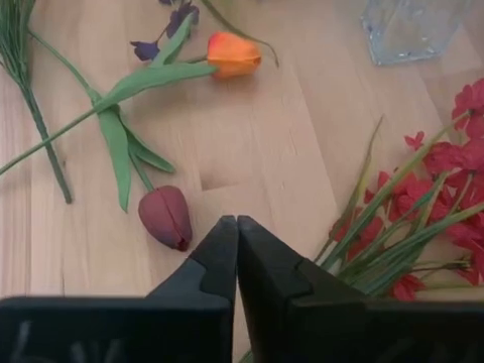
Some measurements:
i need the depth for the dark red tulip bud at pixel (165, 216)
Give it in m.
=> 0.208m
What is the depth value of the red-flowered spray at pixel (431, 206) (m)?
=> 0.206m
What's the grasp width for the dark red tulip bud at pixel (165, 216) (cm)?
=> 3.1cm
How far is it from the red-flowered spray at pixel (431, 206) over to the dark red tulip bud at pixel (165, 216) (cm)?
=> 16.8cm
